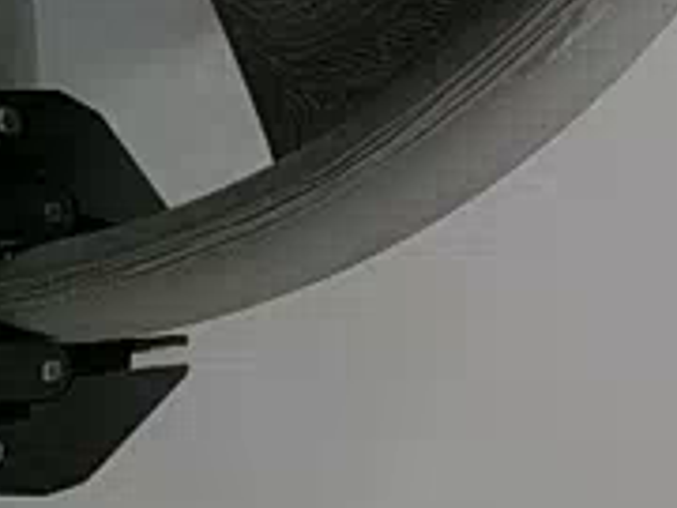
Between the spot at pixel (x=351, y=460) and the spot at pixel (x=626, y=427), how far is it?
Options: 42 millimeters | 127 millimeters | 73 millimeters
127 millimeters
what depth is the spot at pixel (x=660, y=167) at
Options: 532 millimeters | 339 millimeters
339 millimeters
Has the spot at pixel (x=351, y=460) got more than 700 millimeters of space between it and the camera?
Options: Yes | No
No
